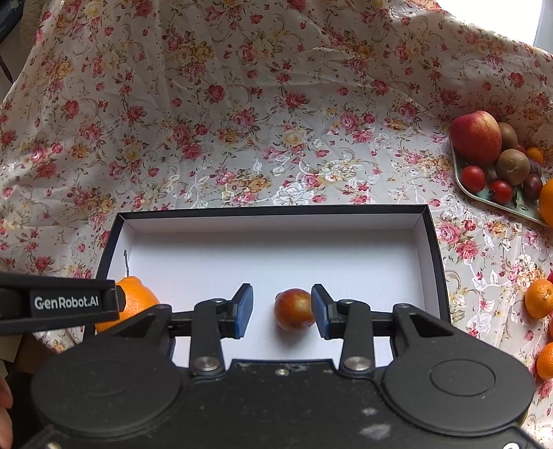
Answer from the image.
Do you think point (137,191) or point (357,218) is closer to the camera?

point (357,218)

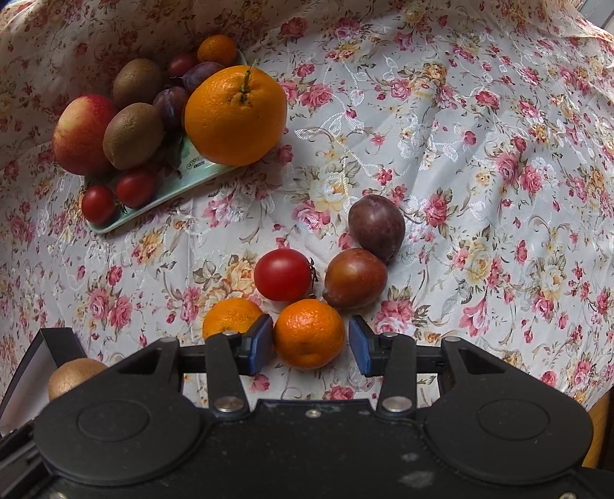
Do you think point (465,232) or point (352,72) is closer to the camera?

point (465,232)

